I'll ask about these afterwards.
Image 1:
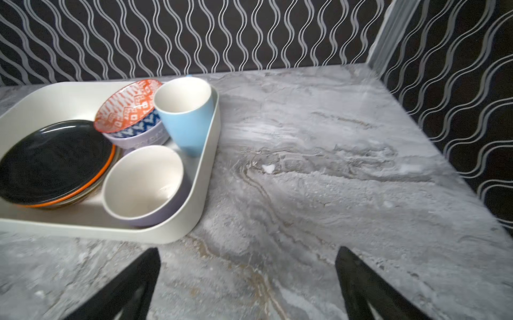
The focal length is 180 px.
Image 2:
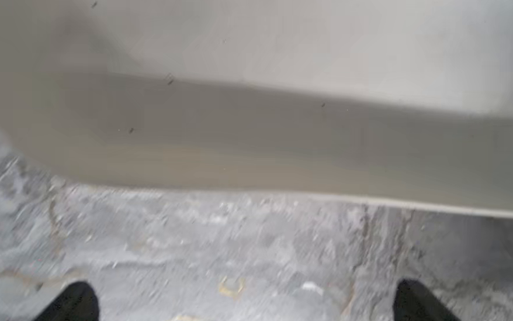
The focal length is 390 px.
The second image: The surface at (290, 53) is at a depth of 9.7 inches.
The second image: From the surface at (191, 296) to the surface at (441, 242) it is 6.7 inches.
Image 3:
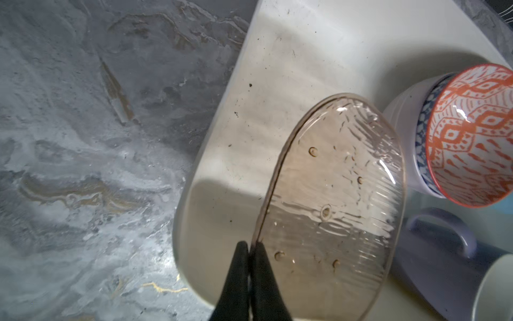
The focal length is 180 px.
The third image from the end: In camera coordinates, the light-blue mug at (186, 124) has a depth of 9.8 inches.
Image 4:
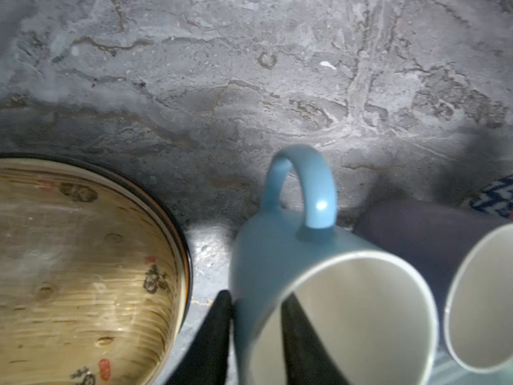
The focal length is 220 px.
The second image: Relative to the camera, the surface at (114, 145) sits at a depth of 8.7 inches.
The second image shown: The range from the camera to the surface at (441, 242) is 11.2 inches.
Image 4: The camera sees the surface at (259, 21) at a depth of 6.0 inches.
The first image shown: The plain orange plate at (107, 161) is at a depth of 11.8 inches.
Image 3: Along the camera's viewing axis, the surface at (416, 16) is 6.2 inches out.
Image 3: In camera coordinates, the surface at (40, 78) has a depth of 5.2 inches.
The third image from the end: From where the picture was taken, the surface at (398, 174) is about 10.7 inches away.
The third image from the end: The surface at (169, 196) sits 9.2 inches from the camera.
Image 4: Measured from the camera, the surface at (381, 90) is 7.2 inches away.
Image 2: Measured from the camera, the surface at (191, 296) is 9.4 inches away.
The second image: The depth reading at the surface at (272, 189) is 7.1 inches.
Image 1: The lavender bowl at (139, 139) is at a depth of 11.1 inches.
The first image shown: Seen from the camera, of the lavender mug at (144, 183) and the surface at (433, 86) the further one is the surface at (433, 86).
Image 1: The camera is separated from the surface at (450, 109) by 13.4 inches.
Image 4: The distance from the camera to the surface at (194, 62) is 5.8 inches.
